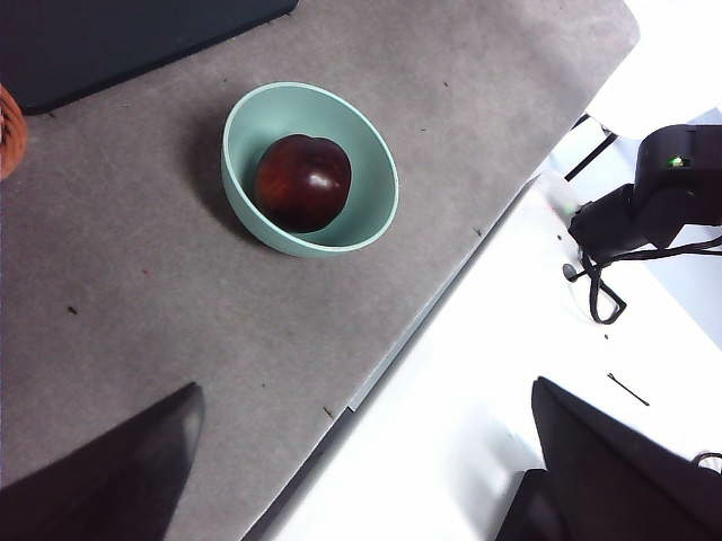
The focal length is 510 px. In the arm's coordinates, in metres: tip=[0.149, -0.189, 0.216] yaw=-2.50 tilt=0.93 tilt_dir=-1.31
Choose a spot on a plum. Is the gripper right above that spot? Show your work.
Plum: pixel (301, 182)
Spot straight below the gripper: (211, 477)
Offset right in the picture ≈ 0.021 m
Offset up in the picture ≈ 0.165 m
Picture right, in the arm's axes = (cos(yaw), sin(yaw)) = (cos(-2.50), sin(-2.50)) = (-0.801, -0.598)
Picture up, in the arm's axes = (-sin(yaw), cos(yaw)) = (0.598, -0.801)
Move = offset right × picture right + offset up × picture up = 0.021 × (-0.801, -0.598) + 0.165 × (0.598, -0.801) = (0.082, -0.145) m
Goal = tip + move = (0.149, -0.189) + (0.082, -0.145) = (0.231, -0.334) m
Distance to move = √(0.082² + (-0.145)²) = 0.167 m
Lined up (within 0.02 m)? 0.167 ≥ 0.02, so no
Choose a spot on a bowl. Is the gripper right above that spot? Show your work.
Bowl: pixel (243, 125)
Spot straight below the gripper: (211, 477)
Offset right in the picture ≈ -0.017 m (as if seen from straight overhead; perspective puts the point's pixel right of the landing spot)
Offset up in the picture ≈ 0.203 m
Picture right, in the arm's axes = (cos(yaw), sin(yaw)) = (cos(-2.50), sin(-2.50)) = (-0.801, -0.598)
Picture up, in the arm's axes = (-sin(yaw), cos(yaw)) = (0.598, -0.801)
Move = offset right × picture right + offset up × picture up = -0.017 × (-0.801, -0.598) + 0.203 × (0.598, -0.801) = (0.135, -0.152) m
Goal = tip + move = (0.149, -0.189) + (0.135, -0.152) = (0.284, -0.341) m
Distance to move = √(0.135² + (-0.152)²) = 0.203 m
Lined up (within 0.02 m)? 0.203 ≥ 0.02, so no
